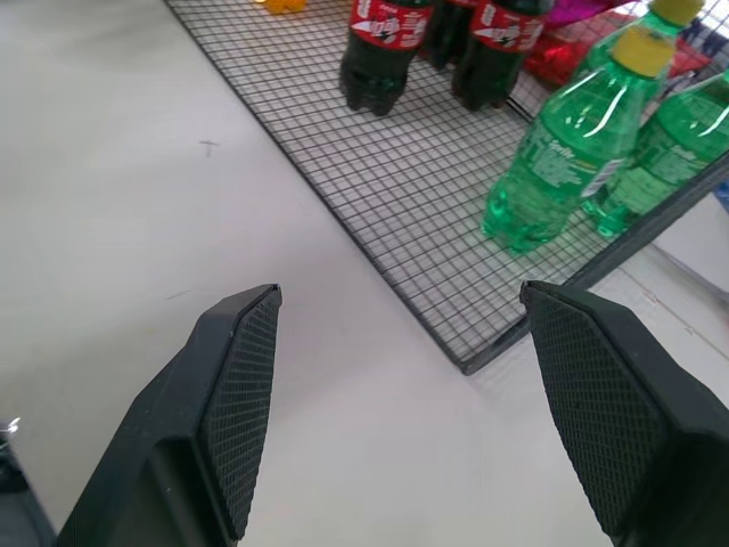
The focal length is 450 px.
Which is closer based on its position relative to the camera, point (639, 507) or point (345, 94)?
point (639, 507)

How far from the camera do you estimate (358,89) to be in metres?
0.384

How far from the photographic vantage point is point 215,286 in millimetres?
280

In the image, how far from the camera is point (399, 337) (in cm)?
29.4

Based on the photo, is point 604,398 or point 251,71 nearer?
point 604,398

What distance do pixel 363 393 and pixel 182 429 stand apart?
0.216 m

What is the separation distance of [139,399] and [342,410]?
20.5 centimetres

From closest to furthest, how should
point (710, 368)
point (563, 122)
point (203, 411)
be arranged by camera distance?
point (203, 411) → point (563, 122) → point (710, 368)

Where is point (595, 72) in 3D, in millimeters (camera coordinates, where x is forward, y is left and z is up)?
(260, -137, 116)

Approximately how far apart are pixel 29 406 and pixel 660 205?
316 millimetres

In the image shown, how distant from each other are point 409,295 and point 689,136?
0.227 m

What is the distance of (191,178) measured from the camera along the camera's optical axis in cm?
32.3

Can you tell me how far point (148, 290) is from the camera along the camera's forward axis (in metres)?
0.268

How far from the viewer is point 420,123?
428mm

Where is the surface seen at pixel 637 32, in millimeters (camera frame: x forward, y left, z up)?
(242, -151, 130)

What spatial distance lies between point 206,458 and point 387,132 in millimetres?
383

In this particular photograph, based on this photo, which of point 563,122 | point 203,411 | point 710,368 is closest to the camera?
point 203,411

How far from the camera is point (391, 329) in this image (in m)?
0.296

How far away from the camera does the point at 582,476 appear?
78 millimetres

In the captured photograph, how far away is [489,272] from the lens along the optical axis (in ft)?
1.129

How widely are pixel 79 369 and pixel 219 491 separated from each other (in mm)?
213

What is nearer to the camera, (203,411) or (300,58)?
(203,411)

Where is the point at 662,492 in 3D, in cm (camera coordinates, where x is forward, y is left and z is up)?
(6.1, -4.2, -3.0)
